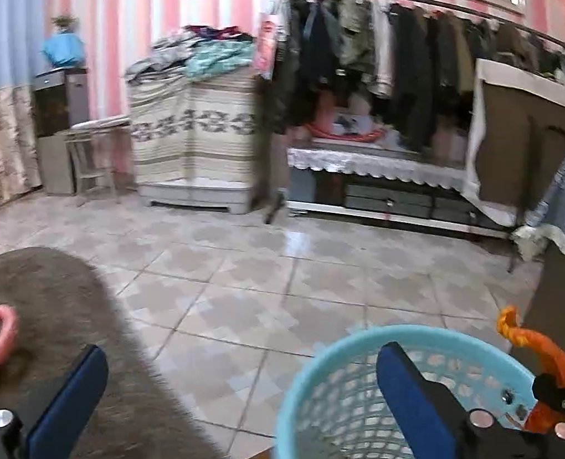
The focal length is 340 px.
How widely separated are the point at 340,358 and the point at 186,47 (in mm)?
2001

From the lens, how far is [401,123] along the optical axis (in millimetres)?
1661

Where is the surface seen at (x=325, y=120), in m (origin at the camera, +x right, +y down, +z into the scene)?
(0.289, -0.696, 2.111)

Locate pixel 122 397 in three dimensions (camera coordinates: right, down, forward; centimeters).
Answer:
(-11.0, 11.7, 20.0)

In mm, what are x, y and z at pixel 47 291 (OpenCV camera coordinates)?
(-247, 63, 297)

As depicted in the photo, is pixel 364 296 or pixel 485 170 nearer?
pixel 364 296

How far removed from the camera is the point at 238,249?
1587 mm

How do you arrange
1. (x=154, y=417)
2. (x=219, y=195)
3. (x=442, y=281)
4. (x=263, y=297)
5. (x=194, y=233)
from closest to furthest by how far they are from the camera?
(x=154, y=417) < (x=263, y=297) < (x=442, y=281) < (x=194, y=233) < (x=219, y=195)

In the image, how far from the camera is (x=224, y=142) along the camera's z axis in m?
1.845

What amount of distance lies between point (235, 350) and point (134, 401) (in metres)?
0.796

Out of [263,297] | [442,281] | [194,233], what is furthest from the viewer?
[194,233]

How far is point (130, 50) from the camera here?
216.4 cm

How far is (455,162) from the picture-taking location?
74.67 inches

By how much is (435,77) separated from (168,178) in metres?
1.617

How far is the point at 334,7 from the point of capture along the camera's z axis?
60.02 inches

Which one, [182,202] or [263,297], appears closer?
[263,297]

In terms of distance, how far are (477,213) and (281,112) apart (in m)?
1.265

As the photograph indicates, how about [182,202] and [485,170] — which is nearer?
[485,170]

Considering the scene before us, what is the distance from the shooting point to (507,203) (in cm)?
146.4

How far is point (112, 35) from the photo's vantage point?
2.127 meters

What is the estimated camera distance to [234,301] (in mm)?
1195

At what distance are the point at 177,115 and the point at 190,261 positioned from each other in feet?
2.960

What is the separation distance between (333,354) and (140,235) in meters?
1.620
